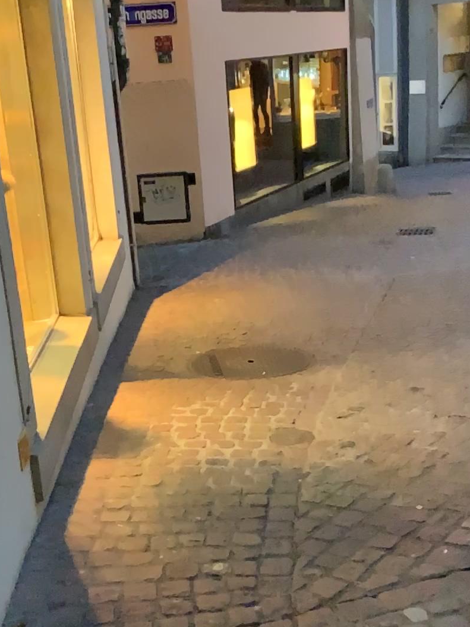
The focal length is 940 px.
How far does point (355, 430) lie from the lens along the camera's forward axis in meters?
3.97

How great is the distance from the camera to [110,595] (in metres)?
2.75

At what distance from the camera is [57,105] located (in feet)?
15.5

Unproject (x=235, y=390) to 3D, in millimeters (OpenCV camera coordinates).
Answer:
(3, 383, 4673)

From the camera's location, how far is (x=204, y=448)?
154 inches

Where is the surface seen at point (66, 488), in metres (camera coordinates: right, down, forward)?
(-0.64, 0.66, 3.55)

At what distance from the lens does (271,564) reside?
2.90 metres

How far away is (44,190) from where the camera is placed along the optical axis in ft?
15.1

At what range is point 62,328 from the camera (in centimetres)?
474

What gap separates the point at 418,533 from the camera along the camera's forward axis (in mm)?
2967

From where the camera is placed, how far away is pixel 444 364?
4743 mm
